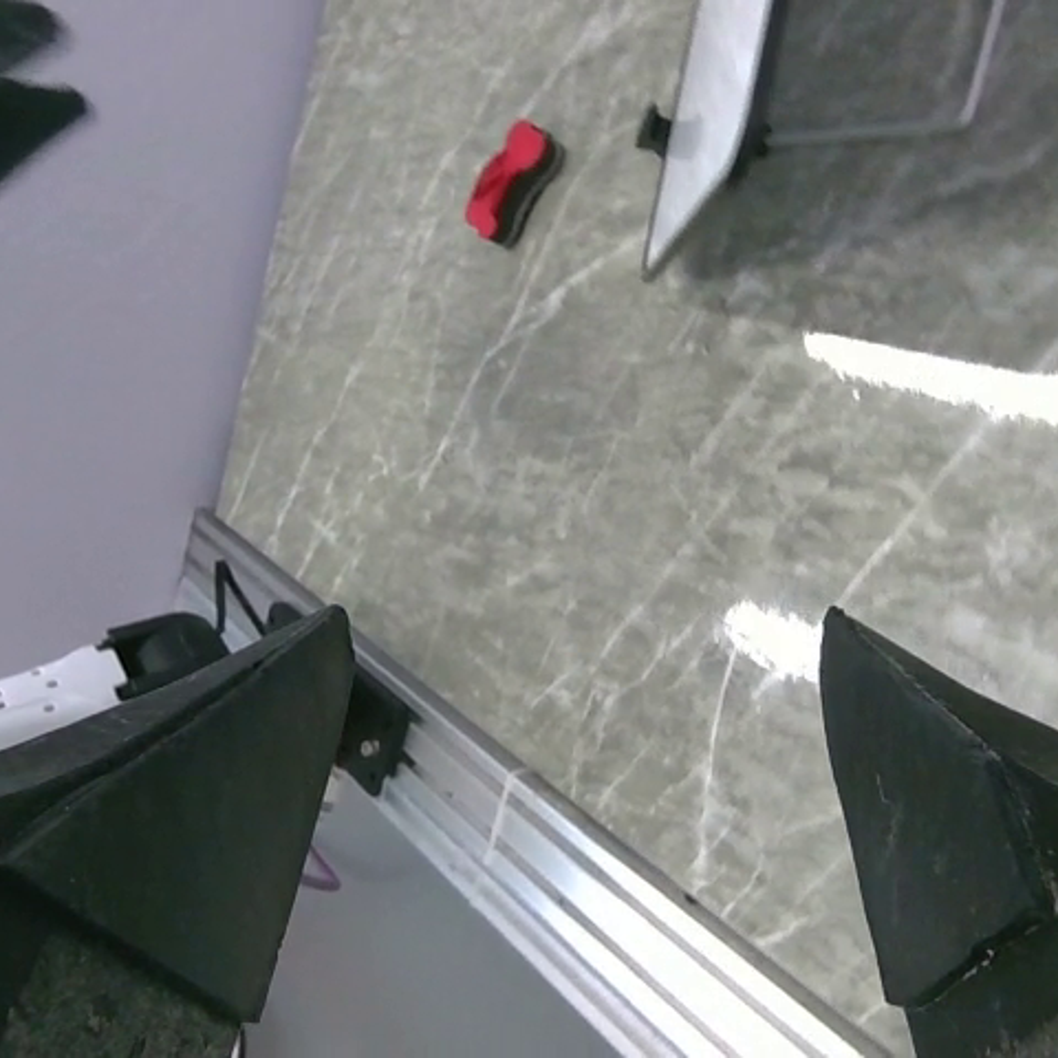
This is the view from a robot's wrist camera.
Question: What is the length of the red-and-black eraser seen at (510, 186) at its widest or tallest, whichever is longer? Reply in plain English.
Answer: Judging from the image, the red-and-black eraser seen at (510, 186) is about 70 mm long.

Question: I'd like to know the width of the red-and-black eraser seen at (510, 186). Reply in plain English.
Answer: The width across the red-and-black eraser seen at (510, 186) works out to 36 mm.

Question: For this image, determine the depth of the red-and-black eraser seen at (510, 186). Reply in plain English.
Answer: Measured from the camera, the red-and-black eraser seen at (510, 186) is 521 mm away.

